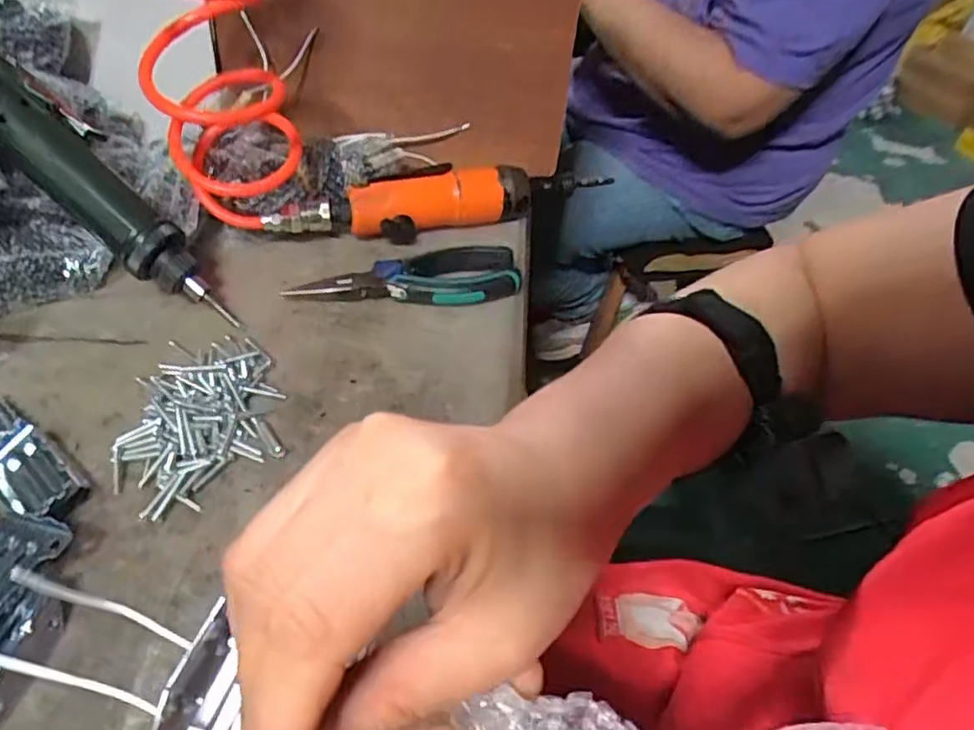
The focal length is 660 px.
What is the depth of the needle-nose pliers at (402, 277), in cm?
45.1
